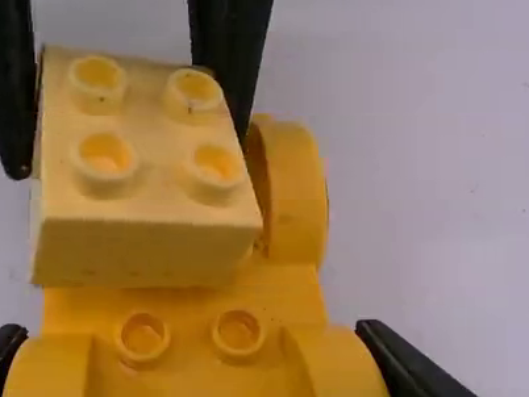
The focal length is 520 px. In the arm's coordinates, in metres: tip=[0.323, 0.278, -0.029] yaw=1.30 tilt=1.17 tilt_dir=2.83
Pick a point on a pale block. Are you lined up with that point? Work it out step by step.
Pale block: pixel (145, 171)
Where the gripper would land if it went straight down: (197, 352)
Error right in the picture ≈ -0.010 m
Error up in the picture ≈ 0.015 m
Picture right, in the arm's axes = (cos(yaw), sin(yaw)) = (cos(1.30), sin(1.30)) = (0.267, 0.964)
Picture up, in the arm's axes = (-sin(yaw), cos(yaw)) = (-0.964, 0.267)
Move = error right · picture right + error up · picture up = -0.010 · (0.267, 0.964) + 0.015 · (-0.964, 0.267) = (-0.017, -0.006) m
Goal = tip + move = (0.323, 0.278) + (-0.017, -0.006) = (0.306, 0.272) m
Length of the move = √((-0.017)² + (-0.006)²) = 0.018 m
Lined up (within 0.02 m)? 0.018 < 0.02, so yes
